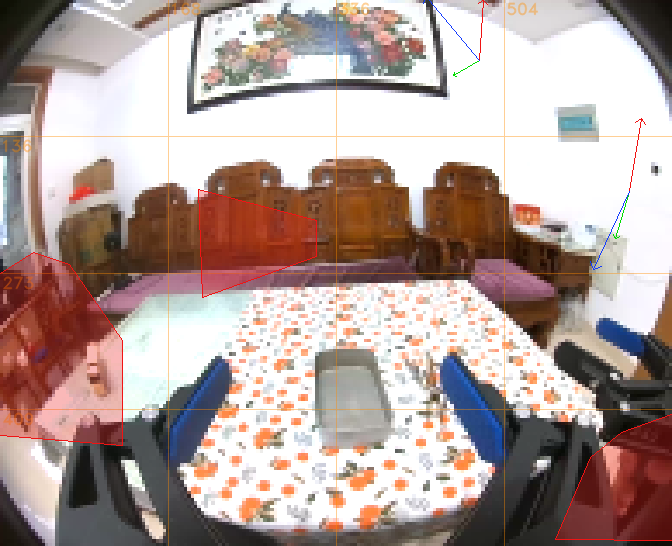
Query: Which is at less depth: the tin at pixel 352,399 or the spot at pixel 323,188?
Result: tin at pixel 352,399
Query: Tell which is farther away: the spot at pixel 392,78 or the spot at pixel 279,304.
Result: spot at pixel 392,78
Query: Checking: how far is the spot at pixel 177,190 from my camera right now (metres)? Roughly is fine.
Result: 1.5
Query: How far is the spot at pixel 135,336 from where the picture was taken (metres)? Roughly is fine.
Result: 0.7
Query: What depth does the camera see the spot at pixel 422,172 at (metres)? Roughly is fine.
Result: 1.5
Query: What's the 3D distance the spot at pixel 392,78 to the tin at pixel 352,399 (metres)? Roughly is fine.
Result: 1.8
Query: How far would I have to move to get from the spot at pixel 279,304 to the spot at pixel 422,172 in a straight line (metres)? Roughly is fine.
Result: 1.3
